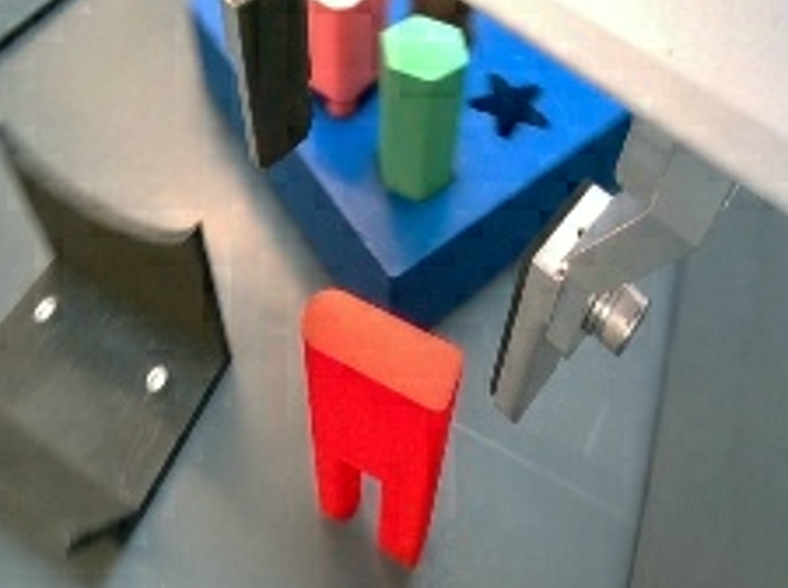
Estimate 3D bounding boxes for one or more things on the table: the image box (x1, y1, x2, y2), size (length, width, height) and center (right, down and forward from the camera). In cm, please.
red plastic block: [301, 290, 462, 567]; [5.2, 2.1, 10.1]; [-0.7, 5.1, 20.8] cm

